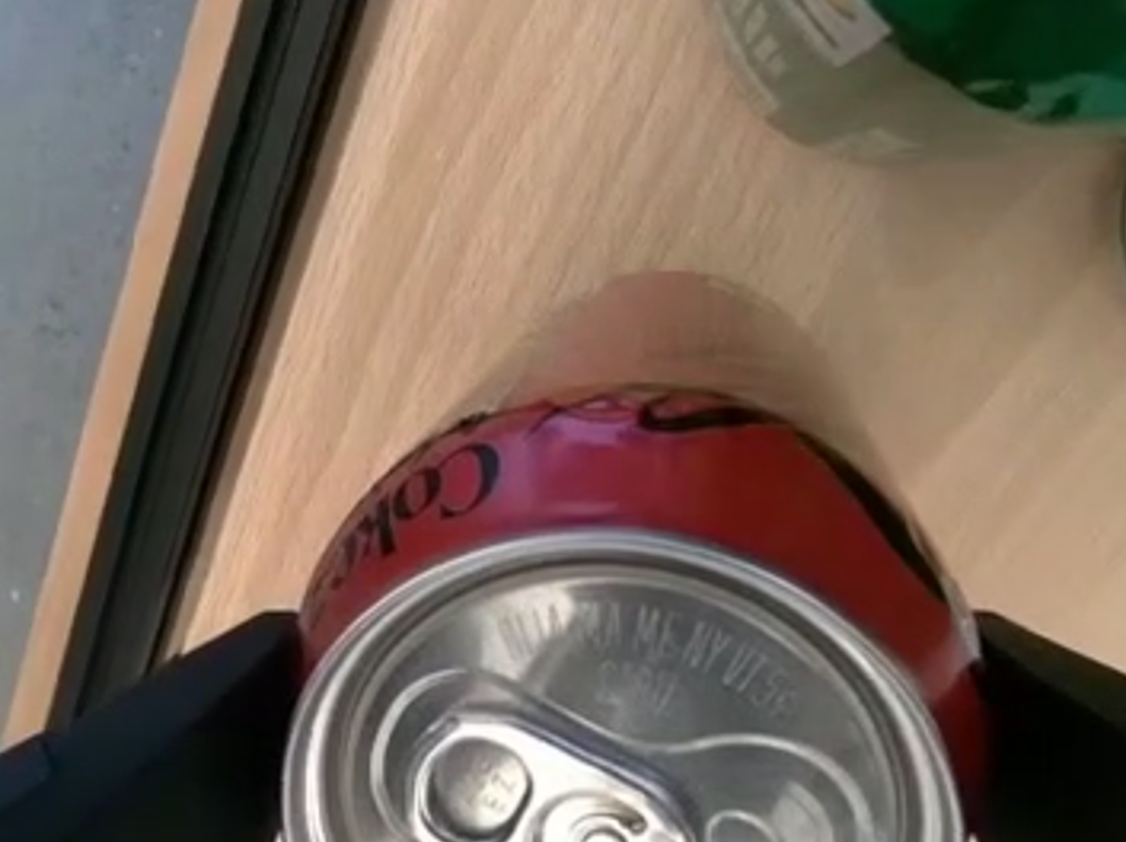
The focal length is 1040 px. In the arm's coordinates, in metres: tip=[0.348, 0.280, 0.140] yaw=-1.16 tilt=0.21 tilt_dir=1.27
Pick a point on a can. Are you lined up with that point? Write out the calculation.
Can: at (636, 754)
Where the gripper would land: (596, 678)
Gap right in the picture ≈ 0.006 m
Gap up in the picture ≈ 0.005 m, after correcting for the viewing angle (in raw pixels, the point is below the landing spot)
Picture right, in the arm's axes = (cos(yaw), sin(yaw)) = (cos(-1.16), sin(-1.16)) = (0.399, -0.917)
Picture up, in the arm's axes = (-sin(yaw), cos(yaw)) = (0.917, 0.399)
Move = gap right × picture right + gap up × picture up = 0.006 × (0.399, -0.917) + 0.005 × (0.917, 0.399) = (0.007, -0.004) m
Target = tip + move = (0.348, 0.280) + (0.007, -0.004) = (0.355, 0.276) m
Length of the move = √(0.007² + (-0.004)²) = 0.008 m
Lined up (within 0.02 m)? 0.008 < 0.02, so yes
